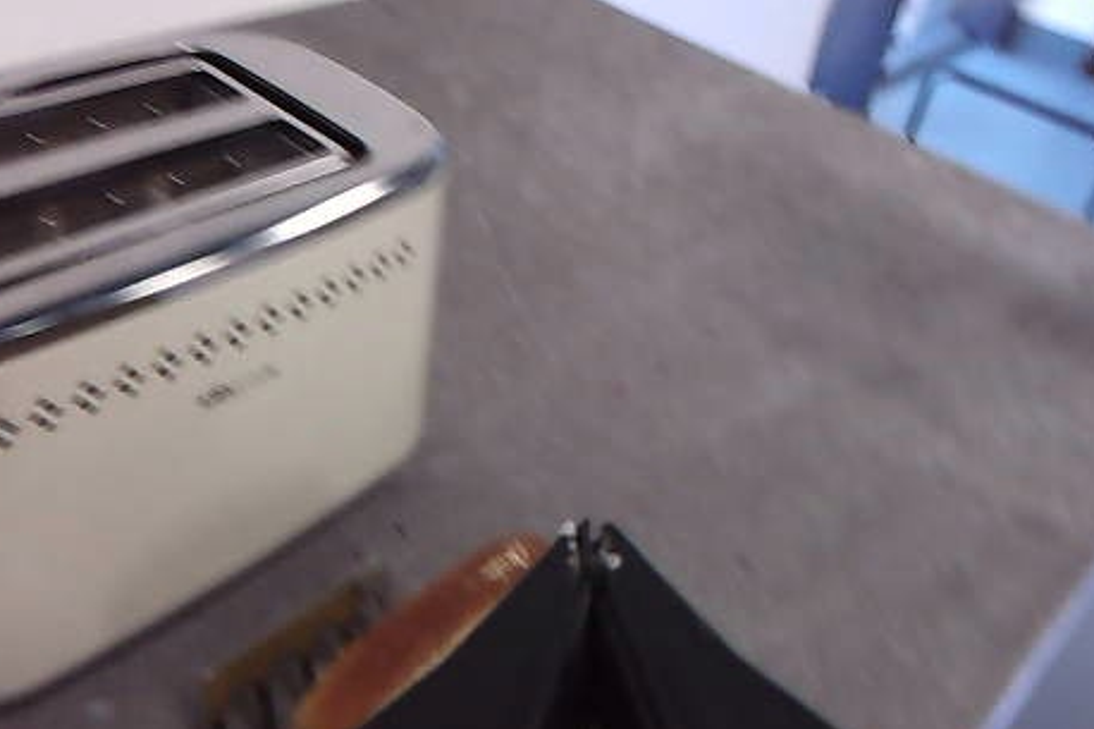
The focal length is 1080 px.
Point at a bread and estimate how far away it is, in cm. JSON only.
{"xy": [409, 641], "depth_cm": 28.9}
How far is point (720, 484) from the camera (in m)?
0.562
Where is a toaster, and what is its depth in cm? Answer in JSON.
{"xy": [123, 369], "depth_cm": 34.3}
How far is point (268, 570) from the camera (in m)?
0.474
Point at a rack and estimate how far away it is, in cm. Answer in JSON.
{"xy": [290, 660], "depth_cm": 43.2}
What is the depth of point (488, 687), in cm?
9.1
